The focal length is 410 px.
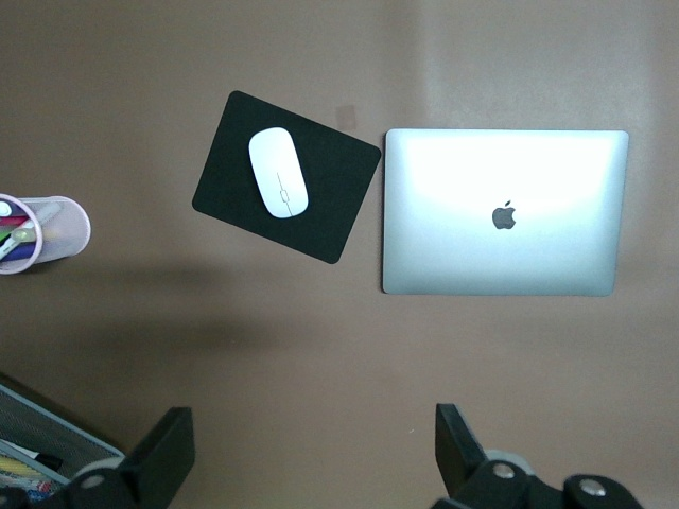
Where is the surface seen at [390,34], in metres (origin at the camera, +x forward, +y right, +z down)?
(0.500, 0.059, -0.275)

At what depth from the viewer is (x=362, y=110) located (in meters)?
0.514

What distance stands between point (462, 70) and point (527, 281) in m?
0.281

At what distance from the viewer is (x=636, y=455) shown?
0.576 metres

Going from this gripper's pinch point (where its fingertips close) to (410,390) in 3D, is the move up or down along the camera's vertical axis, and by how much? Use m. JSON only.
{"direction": "down", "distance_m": 0.121}

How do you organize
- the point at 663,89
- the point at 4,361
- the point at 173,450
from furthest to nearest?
the point at 4,361, the point at 663,89, the point at 173,450

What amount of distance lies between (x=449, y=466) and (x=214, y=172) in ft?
1.576

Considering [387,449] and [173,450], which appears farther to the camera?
[387,449]

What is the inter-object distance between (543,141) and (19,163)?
674 millimetres

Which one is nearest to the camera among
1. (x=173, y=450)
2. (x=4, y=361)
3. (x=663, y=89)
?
(x=173, y=450)

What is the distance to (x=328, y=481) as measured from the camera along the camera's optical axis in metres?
0.594

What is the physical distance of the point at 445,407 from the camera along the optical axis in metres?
0.142

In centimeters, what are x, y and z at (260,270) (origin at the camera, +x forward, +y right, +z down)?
(54.8, -11.0, 1.6)

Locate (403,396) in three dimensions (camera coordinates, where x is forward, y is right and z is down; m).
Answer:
(0.571, 0.085, 0.191)

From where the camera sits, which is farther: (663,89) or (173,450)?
(663,89)

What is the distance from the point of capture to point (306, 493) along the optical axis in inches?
23.52

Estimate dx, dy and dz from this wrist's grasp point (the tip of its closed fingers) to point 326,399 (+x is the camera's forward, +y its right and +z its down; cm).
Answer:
(41.0, -1.3, 13.4)

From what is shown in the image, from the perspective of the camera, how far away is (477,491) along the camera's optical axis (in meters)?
0.096

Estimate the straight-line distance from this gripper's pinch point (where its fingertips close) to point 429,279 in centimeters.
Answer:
39.5

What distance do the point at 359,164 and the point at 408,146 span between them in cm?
6.6

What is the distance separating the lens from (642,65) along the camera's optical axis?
1.634 feet

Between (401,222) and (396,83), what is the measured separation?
172mm

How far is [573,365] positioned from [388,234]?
0.313 metres

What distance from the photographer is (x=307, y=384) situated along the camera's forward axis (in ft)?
1.875

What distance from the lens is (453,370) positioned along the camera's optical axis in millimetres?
564

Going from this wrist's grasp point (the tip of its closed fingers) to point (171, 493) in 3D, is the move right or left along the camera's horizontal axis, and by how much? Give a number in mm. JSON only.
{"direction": "left", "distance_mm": 45}
